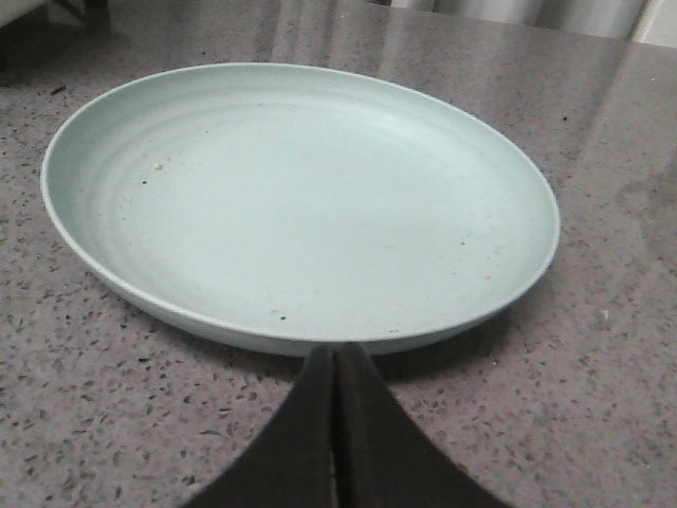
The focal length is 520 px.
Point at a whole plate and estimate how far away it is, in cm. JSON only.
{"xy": [278, 209], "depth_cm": 22.7}
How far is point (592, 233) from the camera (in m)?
0.247
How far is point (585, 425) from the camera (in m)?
0.161
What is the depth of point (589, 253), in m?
0.234
